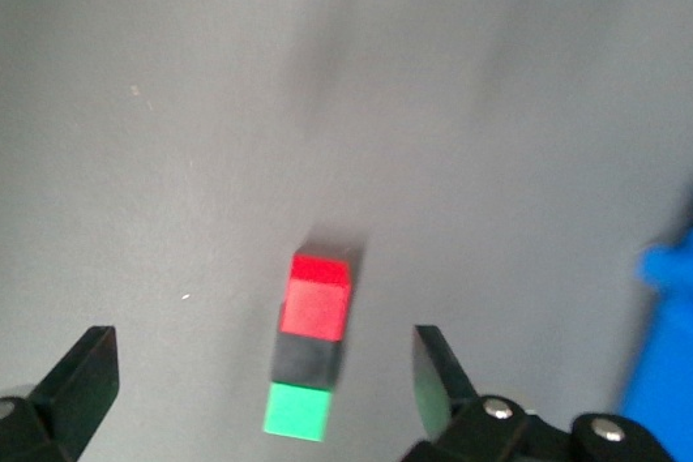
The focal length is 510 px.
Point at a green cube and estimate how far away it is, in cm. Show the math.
Pixel: (298, 409)
Edge pixels: (268, 407), (326, 416)
Size in the image = sqrt((326 - 268)**2 + (416 - 407)**2) = 59 px
True size ~ 3.5 cm
Distance = focal length * true size / size in the image = 510 * 3.5 / 59 = 30.3 cm
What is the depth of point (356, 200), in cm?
30.6
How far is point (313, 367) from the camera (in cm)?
29.2
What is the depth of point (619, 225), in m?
0.301
